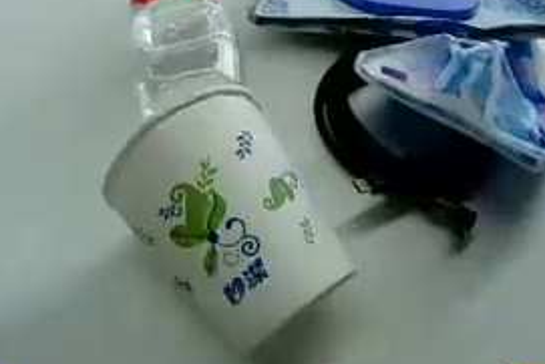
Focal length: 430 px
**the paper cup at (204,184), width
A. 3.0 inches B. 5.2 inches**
A.

